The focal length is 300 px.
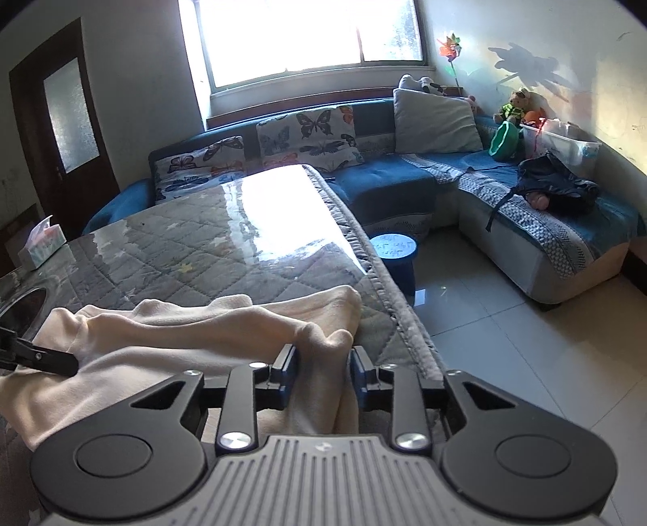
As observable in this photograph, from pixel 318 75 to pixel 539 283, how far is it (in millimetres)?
2351

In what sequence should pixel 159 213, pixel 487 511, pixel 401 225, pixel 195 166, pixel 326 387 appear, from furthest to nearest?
pixel 195 166 > pixel 401 225 > pixel 159 213 > pixel 326 387 > pixel 487 511

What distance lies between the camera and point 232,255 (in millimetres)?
320

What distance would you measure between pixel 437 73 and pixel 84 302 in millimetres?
3089

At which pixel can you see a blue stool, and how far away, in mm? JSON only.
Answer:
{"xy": [394, 249], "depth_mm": 1146}

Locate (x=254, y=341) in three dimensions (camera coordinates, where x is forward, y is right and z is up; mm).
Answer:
(168, -39, -35)

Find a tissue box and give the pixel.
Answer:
(41, 242)

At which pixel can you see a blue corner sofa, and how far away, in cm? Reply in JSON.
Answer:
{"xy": [387, 182], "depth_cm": 139.2}

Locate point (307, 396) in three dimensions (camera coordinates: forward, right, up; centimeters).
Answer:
(13.1, -0.7, -5.3)

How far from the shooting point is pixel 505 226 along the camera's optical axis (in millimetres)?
1082

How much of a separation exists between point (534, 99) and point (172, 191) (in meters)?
2.340

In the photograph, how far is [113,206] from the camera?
1284 mm

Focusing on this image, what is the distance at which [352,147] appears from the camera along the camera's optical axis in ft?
5.737

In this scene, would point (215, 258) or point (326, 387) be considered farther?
point (215, 258)

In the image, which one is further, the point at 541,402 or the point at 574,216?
the point at 574,216

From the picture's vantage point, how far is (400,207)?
1436mm

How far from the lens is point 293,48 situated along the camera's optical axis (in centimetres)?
211.0

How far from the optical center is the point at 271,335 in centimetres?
16.5

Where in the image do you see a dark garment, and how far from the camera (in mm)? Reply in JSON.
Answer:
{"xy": [557, 184], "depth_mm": 902}

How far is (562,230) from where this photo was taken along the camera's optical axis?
81.2 cm

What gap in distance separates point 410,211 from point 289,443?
1.519 m
